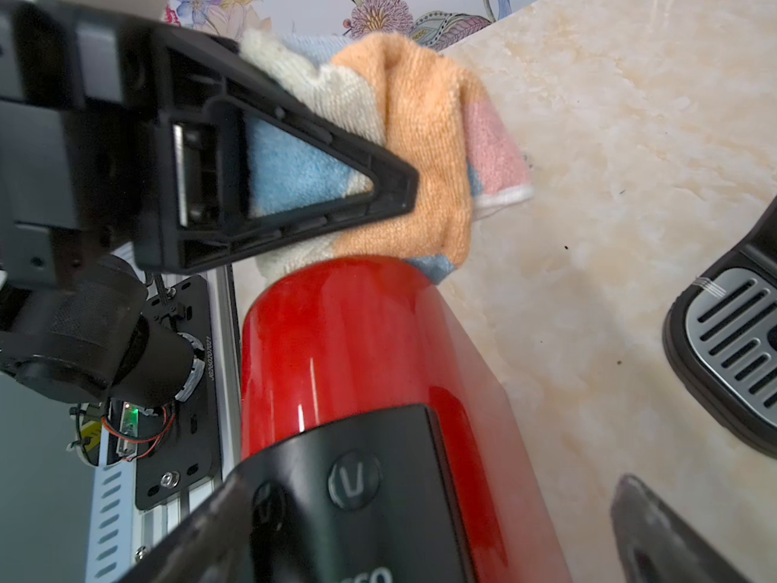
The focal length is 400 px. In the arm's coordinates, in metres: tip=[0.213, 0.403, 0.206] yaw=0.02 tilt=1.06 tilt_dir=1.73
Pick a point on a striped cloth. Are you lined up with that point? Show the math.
Striped cloth: pixel (423, 137)
Going straight down, the gripper lands at: (433, 504)
Error right in the image ≈ 0.003 m
Error up in the image ≈ 0.092 m
Image right, in the arm's axes = (cos(yaw), sin(yaw)) = (cos(0.02), sin(0.02)) = (1.000, 0.020)
Image up, in the arm's axes = (-sin(yaw), cos(yaw)) = (-0.020, 1.000)
Move = error right · image right + error up · image up = 0.003 · (1.000, 0.020) + 0.092 · (-0.020, 1.000) = (0.001, 0.092) m
Goal = tip + move = (0.213, 0.403) + (0.001, 0.092) = (0.214, 0.495) m
Length of the move = √(0.001² + 0.092²) = 0.092 m
Lined up (within 0.02 m)? 0.092 ≥ 0.02, so no
